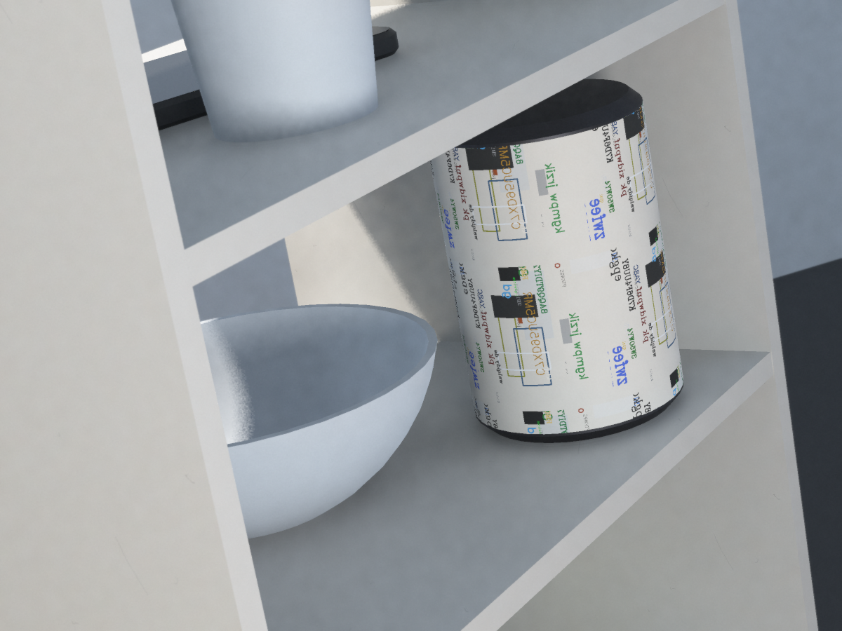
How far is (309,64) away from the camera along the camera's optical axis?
547 millimetres

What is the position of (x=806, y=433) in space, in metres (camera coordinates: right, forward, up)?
(0.697, 3.611, -0.214)

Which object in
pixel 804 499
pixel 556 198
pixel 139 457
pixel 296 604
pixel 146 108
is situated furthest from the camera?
pixel 804 499

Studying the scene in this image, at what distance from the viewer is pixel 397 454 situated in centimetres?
69.1

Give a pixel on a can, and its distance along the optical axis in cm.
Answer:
(561,268), 65.1 cm

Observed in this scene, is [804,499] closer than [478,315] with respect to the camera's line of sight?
No

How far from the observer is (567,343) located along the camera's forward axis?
25.93 inches

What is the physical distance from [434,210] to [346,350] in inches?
3.78

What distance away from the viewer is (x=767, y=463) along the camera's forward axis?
741 millimetres

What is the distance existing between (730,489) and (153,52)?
0.27 metres

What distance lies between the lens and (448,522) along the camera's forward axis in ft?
2.06

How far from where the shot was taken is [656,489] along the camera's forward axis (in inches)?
30.38

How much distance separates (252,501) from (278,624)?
4.6 centimetres

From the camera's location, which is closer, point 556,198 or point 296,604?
point 296,604

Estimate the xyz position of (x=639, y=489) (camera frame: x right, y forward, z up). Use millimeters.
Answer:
(70, 641, -56)

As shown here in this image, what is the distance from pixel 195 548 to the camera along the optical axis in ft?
1.55

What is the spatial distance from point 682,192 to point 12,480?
308mm

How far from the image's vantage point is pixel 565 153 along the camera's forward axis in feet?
2.10
